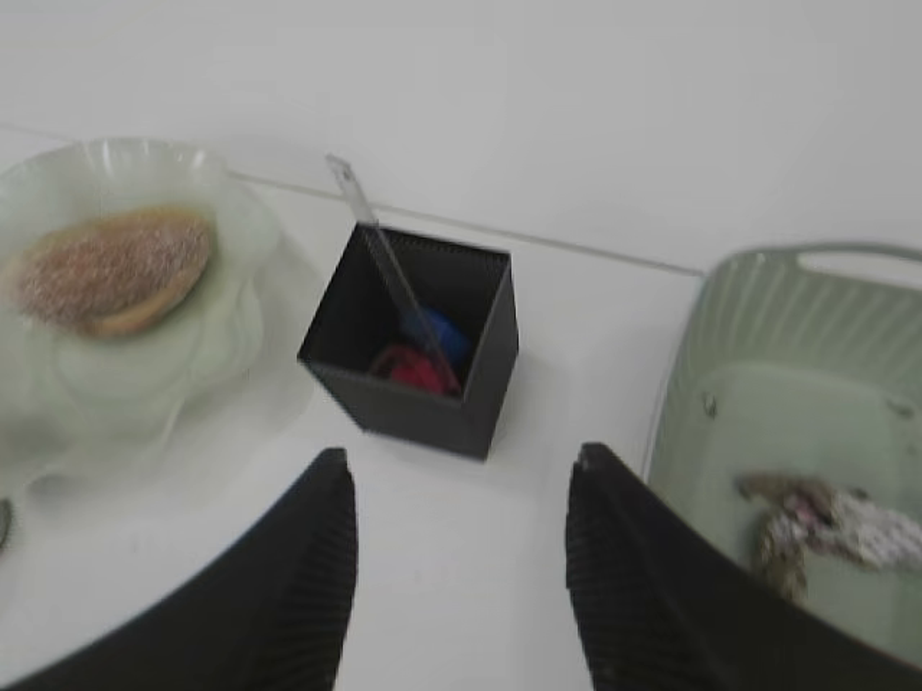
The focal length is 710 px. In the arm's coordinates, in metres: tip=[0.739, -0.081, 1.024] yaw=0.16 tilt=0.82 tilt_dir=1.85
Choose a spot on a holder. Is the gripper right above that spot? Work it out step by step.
Holder: at (419, 396)
Where the gripper would land: (510, 557)
Offset right in the image ≈ -0.031 m
Offset up in the image ≈ 0.056 m
Image right, in the arm's axes = (cos(yaw), sin(yaw)) = (cos(0.16), sin(0.16)) = (0.987, 0.159)
Image up, in the arm's axes = (-sin(yaw), cos(yaw)) = (-0.159, 0.987)
Move = offset right * image right + offset up * image up = -0.031 * (0.987, 0.159) + 0.056 * (-0.159, 0.987) = (-0.040, 0.050) m
Target = tip + move = (0.739, -0.081) + (-0.040, 0.050) = (0.699, -0.031) m
Length of the move = sqrt((-0.040)^2 + 0.050^2) = 0.064 m
Lined up (within 0.02 m)? 0.064 >= 0.02, so no
